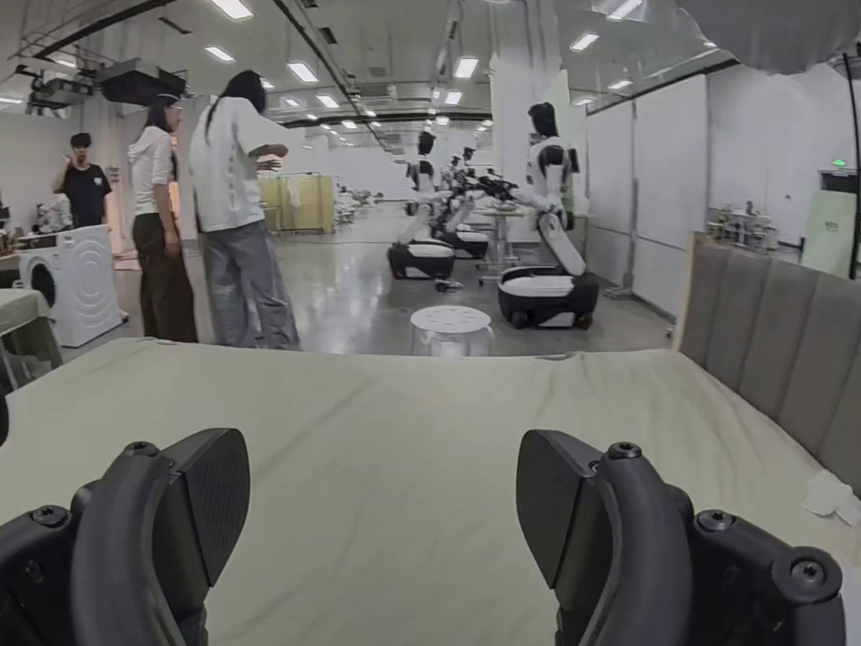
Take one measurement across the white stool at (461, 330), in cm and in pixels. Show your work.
Real size ~ 29.9 cm
Endpoints: (411, 330), (491, 330)
Size in pixels = 491 - 411 = 80 px
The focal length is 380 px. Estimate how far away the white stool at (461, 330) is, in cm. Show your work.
Depth = focal length * real size / size in pixels = 380 * 29.9 / 80 = 142.0 cm
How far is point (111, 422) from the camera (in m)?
0.675
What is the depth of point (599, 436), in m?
0.634
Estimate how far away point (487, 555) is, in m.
0.406
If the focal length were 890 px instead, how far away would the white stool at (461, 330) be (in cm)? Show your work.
Depth = focal length * real size / size in pixels = 890 * 29.9 / 80 = 332.6 cm
